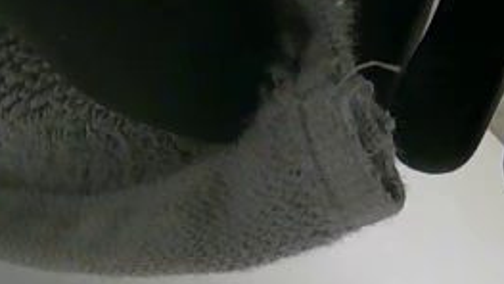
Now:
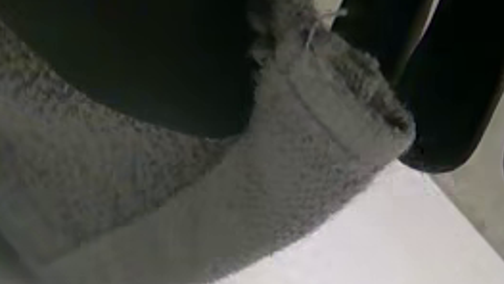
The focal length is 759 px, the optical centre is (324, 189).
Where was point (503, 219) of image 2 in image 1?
out of view
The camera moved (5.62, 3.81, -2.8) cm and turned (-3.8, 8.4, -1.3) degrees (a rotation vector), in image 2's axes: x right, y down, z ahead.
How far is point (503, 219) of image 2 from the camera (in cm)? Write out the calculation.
Same point in image 1: out of view, so can't triangulate
Depth ≈ 69.4 cm
